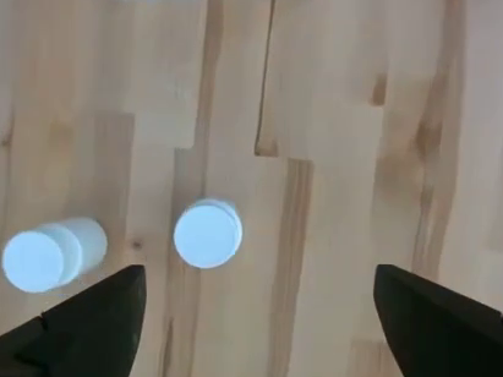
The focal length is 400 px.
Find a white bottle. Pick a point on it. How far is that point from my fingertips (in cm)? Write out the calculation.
Where the fingertips would meet: at (270, 288), depth: about 10.9 cm
White bottle: at (54, 251), depth: about 22.2 cm
Ahead = object depth - fingertip depth = 22.2 - 10.9 = 11.3 cm
Right of the fingertips: about -11.0 cm
Down from the fingertips: about -0.1 cm
Total distance = sqrt(ahead^2 + right^2 + down^2) = sqrt(11.3^2 + (-11.0)^2 + (-0.1)^2) = 15.8 cm
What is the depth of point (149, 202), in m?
0.291
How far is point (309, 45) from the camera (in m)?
0.280
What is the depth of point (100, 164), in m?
0.288
